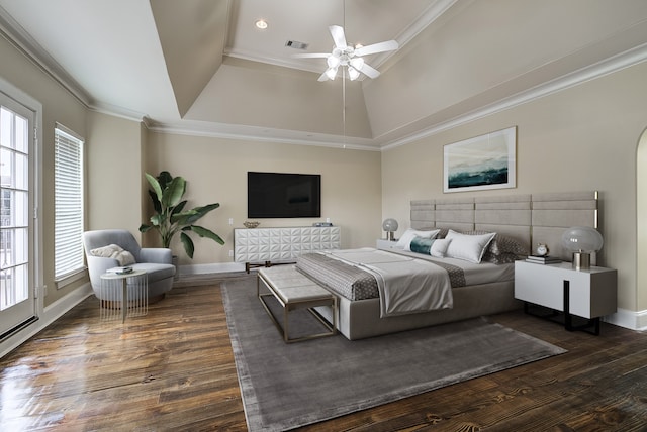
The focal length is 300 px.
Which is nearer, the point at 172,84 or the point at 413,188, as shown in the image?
the point at 172,84

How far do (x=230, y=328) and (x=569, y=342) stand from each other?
3227 mm

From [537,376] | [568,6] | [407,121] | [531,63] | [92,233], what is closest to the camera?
[537,376]

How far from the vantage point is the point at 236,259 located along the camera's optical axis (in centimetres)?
571

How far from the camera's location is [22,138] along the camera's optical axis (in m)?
2.87

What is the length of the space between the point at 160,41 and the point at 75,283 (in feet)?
10.7

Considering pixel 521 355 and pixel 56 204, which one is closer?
pixel 521 355

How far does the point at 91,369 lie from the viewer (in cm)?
231

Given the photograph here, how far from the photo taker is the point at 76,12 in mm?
2338

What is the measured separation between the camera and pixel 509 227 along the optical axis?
4.10m

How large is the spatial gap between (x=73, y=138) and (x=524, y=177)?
19.4ft

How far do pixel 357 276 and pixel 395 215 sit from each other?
395 cm

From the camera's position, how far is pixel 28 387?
208 centimetres

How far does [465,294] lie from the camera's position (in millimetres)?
3295

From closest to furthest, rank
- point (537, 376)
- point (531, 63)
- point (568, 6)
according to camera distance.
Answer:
point (537, 376) < point (568, 6) < point (531, 63)

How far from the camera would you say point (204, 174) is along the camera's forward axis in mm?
5754

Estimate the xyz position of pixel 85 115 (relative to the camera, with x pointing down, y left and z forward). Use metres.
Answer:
(-1.43, 3.37, 4.30)

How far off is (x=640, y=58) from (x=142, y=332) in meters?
5.53

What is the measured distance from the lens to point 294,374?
224cm

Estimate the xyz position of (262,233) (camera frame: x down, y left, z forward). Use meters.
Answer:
(0.34, 1.17, 5.82)

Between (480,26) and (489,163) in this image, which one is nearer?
(480,26)

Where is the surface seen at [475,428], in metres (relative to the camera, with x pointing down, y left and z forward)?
(1.19, -0.85, 1.69)

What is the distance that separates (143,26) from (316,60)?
2.65 metres
